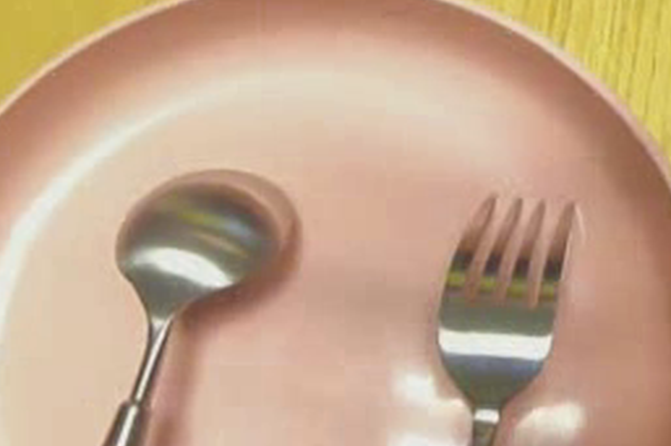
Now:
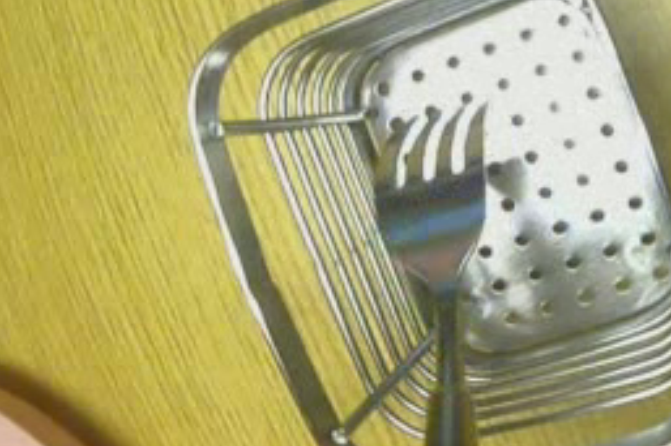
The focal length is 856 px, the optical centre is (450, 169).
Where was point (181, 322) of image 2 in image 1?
hidden
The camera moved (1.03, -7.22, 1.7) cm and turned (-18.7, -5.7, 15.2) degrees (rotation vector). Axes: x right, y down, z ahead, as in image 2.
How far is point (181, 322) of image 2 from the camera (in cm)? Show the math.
Match in image 1: hidden, so can't triangulate
Depth ~ 27.4 cm
